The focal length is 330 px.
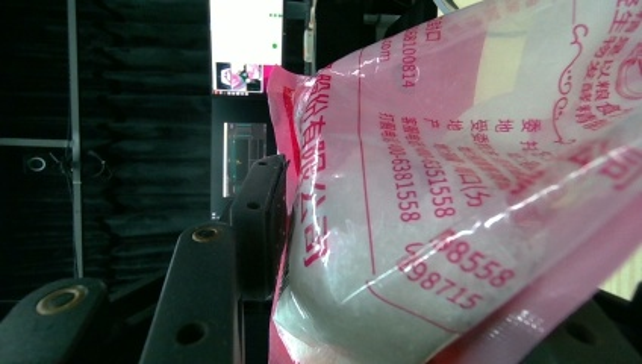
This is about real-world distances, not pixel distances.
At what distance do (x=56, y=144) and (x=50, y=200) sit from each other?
34.9 cm

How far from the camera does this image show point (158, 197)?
6.689ft

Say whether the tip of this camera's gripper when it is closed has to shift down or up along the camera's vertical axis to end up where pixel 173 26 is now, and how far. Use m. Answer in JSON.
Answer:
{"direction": "up", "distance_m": 0.959}

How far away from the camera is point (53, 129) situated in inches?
78.39

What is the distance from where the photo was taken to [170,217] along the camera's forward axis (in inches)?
80.55

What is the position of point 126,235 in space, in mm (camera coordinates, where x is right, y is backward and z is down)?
(-1215, -2039, 334)

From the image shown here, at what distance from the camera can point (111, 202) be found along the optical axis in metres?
2.027

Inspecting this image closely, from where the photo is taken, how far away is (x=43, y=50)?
6.421 ft

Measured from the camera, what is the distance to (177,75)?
2010 millimetres

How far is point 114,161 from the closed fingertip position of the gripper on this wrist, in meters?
2.300

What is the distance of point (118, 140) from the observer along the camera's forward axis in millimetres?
2010

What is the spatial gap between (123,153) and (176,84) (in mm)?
541

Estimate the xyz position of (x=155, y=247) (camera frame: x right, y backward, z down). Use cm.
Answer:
(-103.9, -205.0, 41.1)

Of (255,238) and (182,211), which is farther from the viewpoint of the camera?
(182,211)

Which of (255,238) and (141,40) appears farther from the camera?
(141,40)

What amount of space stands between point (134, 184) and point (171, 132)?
39.7cm

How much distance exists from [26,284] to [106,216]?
2.161 feet

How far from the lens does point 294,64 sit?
69.29 inches

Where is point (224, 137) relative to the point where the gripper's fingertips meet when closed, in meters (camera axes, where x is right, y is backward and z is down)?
(-0.536, -1.685, -0.253)

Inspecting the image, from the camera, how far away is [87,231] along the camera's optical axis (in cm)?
202.6

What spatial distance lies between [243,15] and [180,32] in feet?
1.814

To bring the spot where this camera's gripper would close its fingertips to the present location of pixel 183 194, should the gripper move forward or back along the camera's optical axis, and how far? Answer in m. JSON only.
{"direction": "forward", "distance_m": 1.930}

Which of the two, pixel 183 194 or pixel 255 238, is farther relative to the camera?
pixel 183 194

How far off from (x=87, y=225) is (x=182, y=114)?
90.9cm

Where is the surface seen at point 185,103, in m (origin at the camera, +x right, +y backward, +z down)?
(-0.837, -2.021, -0.483)
